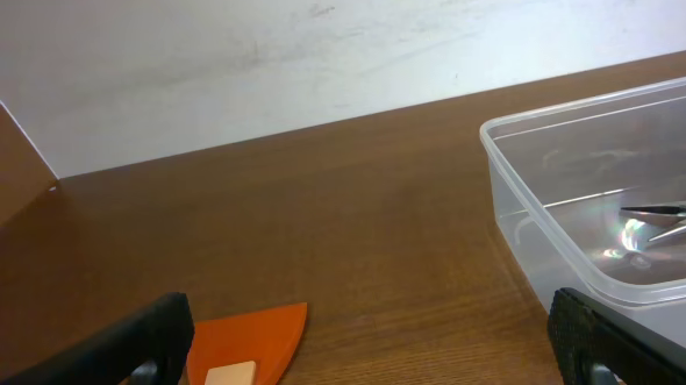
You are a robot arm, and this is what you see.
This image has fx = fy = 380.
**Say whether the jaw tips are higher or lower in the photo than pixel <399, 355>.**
Higher.

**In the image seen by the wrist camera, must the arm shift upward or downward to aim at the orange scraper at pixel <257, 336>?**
Down.

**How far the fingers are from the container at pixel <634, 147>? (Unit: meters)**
About 0.331 m.

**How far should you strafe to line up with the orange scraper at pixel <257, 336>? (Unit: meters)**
0.088 m left.

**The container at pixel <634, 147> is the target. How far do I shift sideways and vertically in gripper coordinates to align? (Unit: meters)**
0.228 m right, then 0.049 m down.

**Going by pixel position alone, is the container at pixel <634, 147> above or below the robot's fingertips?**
Above.

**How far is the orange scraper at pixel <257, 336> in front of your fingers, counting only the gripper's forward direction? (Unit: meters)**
About 0.132 m.

